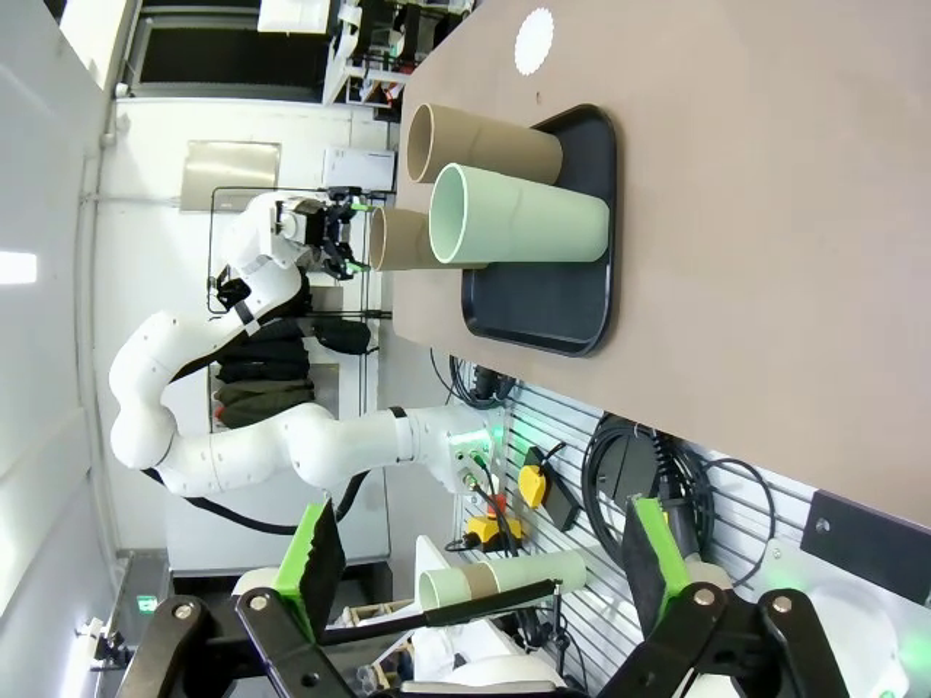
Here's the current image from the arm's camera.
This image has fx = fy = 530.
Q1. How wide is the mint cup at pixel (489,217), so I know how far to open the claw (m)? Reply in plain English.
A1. Maybe 0.073 m.

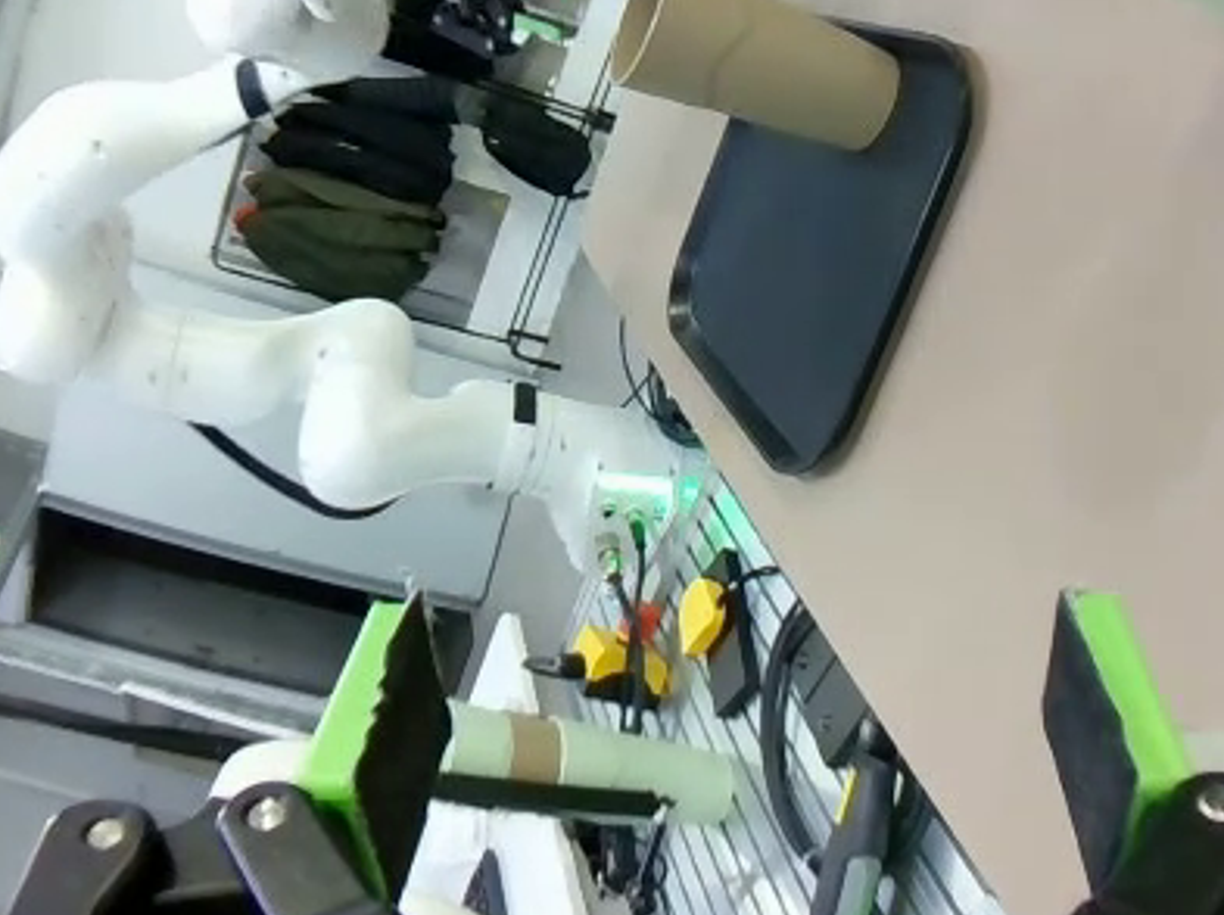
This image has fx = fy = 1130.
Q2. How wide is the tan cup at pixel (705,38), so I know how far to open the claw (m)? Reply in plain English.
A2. Maybe 0.069 m.

